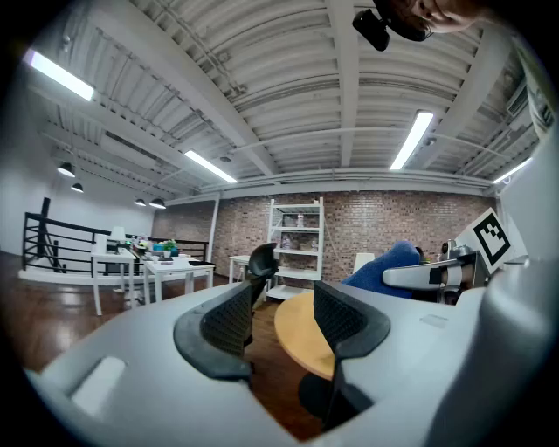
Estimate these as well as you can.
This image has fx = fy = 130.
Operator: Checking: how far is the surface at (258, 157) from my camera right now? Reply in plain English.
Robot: 2.25m from the camera.
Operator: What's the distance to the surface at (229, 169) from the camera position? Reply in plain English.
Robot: Roughly 3.19m from the viewpoint.
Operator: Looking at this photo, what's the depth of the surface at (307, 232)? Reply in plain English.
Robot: 2.86m from the camera.
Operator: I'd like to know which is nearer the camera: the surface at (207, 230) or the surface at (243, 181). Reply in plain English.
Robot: That's the surface at (243, 181).
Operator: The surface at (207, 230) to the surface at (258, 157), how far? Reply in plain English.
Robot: 2.89m or so.
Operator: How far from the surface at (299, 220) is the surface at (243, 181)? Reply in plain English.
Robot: About 1.66m.
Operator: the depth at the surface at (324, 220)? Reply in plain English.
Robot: Maybe 2.81m.
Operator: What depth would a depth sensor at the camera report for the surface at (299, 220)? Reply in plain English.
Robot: It's about 2.47m away.
